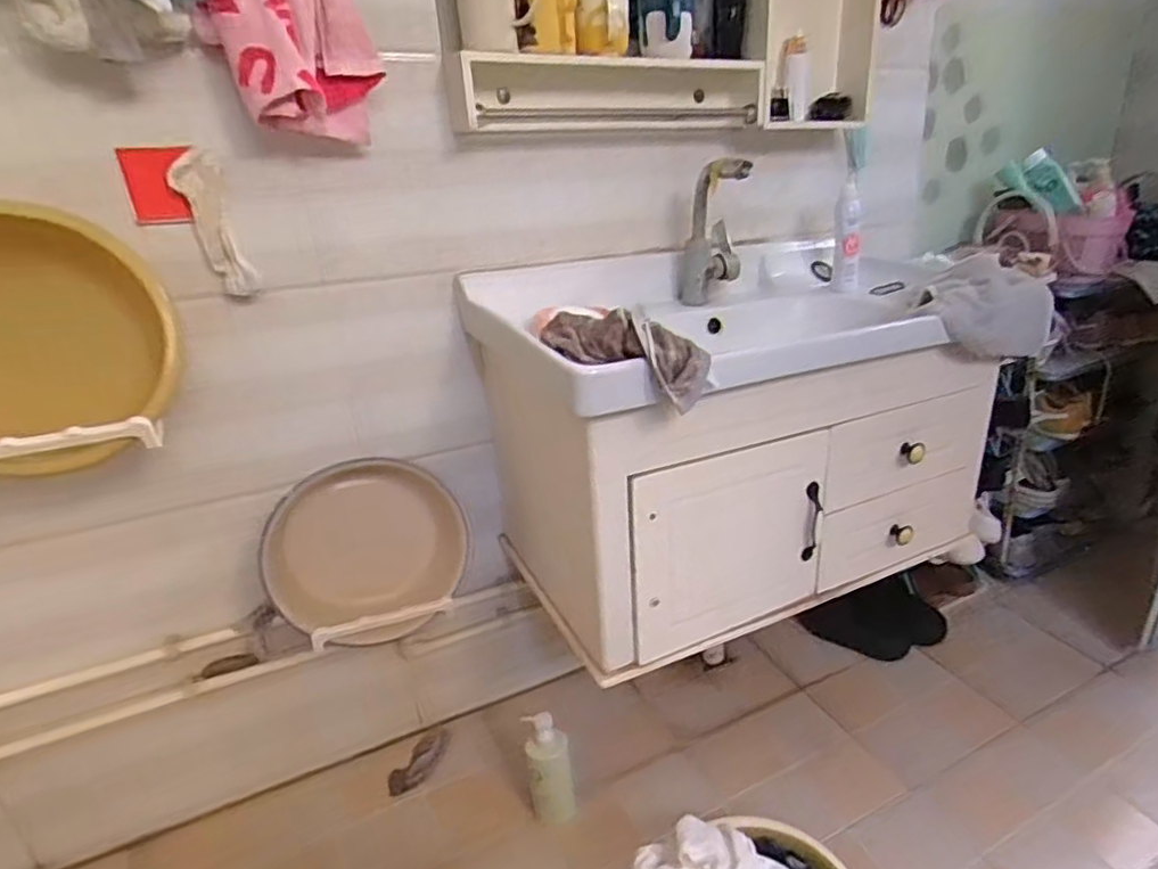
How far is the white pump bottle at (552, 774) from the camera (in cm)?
120.8
